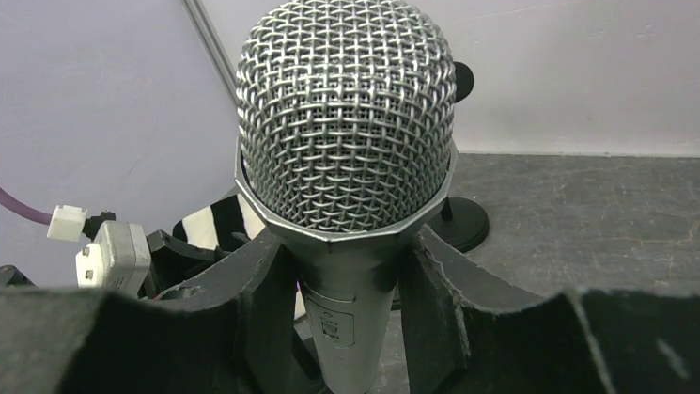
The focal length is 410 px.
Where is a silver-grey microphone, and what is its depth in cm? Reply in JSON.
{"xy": [348, 154], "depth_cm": 7.6}
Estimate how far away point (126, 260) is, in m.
0.247
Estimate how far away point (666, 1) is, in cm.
51.4
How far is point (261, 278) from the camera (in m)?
0.083
